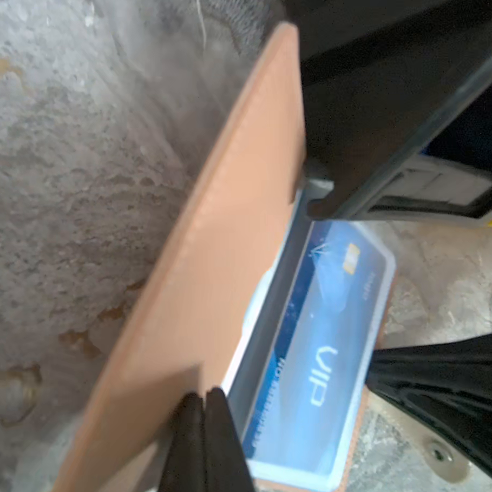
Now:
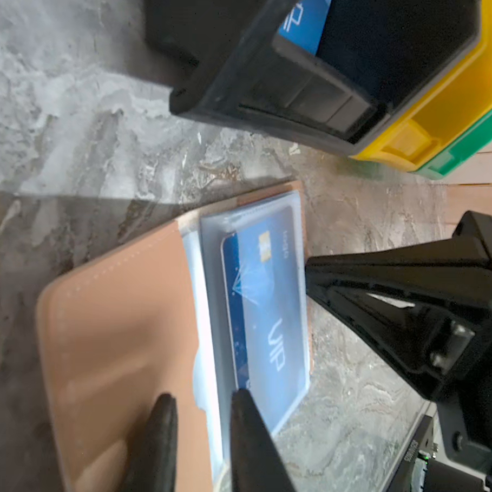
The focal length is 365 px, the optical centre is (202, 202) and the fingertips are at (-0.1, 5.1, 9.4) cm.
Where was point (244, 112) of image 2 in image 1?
[369, 215]
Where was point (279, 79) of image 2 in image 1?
[403, 182]
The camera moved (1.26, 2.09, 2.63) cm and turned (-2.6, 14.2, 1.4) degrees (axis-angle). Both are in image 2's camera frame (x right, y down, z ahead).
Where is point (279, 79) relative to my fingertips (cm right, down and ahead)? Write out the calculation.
Match in image 1: (403, 182)
Lens distortion: small
Without the rotation = (403, 182) rotated by (2.6, -14.2, -1.4) degrees = (297, 165)
Parallax in y = 165 - 79 = 86 px
Pixels from centre = 165 - 202 = -37 px
Depth = (focal length · move down - pixels from centre · move ahead) / parallax = (365 · 2.09 - (-37) · 2.63) / 86 = (762.85 - (-97.31)) / 86 = 860.16 / 86 = 10.0 cm
Right of the camera ≈ 2.1 cm
Down from the camera ≈ -3.2 cm
From the fingertips = (right, down, depth) - fingertips = (2.1, -3.2, 10.0) - (-0.1, 5.1, 9.4) = (2.2, -8.3, 0.6) cm
Between the fingers? no
